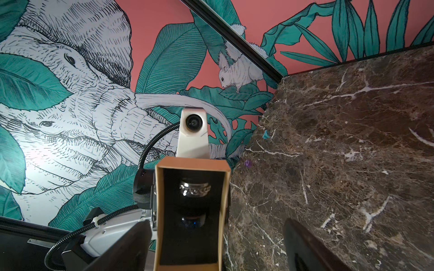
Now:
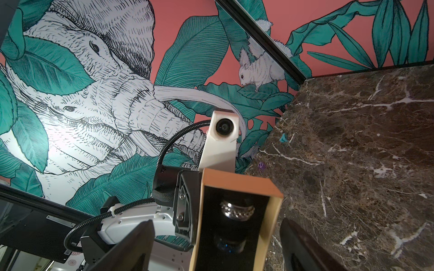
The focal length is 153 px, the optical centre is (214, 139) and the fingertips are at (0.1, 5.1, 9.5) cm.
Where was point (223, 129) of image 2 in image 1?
[193, 125]
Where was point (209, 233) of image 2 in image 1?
[171, 215]
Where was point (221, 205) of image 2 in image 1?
[179, 186]
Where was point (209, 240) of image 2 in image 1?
[172, 223]
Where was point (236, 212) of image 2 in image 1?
[191, 189]
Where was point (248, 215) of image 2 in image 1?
[203, 192]
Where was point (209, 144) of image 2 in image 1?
[182, 141]
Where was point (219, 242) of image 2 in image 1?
[181, 222]
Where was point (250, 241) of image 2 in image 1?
[212, 218]
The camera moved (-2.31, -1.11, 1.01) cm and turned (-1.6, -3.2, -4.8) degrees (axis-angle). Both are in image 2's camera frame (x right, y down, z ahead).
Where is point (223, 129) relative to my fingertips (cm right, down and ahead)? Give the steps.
Same point in image 1: (193, 125)
Lens distortion: small
With the camera's turn undone = (193, 125) rotated by (1.6, 3.2, 4.8) degrees = (203, 119)
Shift in x = 203 - 223 = -20 px
Pixels from centre = 203 - 214 = -11 px
Depth = (focal length * move right - pixels from centre * move ahead) / shift = (153 * (-2.31) - (-11) * 1.01) / (-20) = (-353.43 - (-11.11)) / (-20) = -342.32 / (-20) = 17.1 cm
Right of the camera = (x - centre x) * depth / focal length = (223 - 214) * 17.1 / 153 = 1.0 cm
Down from the camera = (y - centre y) * depth / focal length = (129 - 139) * 17.1 / 153 = -1.1 cm
Offset = (right, down, depth) - fingertips = (1.0, -1.1, 17.1) - (0.1, 5.1, 9.5) = (0.9, -6.2, 7.6) cm
Between the fingers? no
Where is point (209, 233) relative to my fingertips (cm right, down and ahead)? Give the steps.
Same point in image 1: (171, 215)
Lens distortion: small
With the camera's turn undone = (171, 215) rotated by (1.6, 3.2, 4.8) degrees = (175, 205)
Shift in x = 175 - 209 = -34 px
Pixels from centre = 175 - 214 = -39 px
Depth = (focal length * move right - pixels from centre * move ahead) / shift = (153 * (-2.31) - (-39) * 1.01) / (-34) = (-353.43 - (-39.39)) / (-34) = -314.04 / (-34) = 9.2 cm
Right of the camera ~ -0.3 cm
Down from the camera ~ 5.3 cm
Offset = (right, down, depth) - fingertips = (-0.3, 5.3, 9.2) - (0.1, 5.1, 9.5) = (-0.4, 0.2, -0.3) cm
Between the fingers? yes
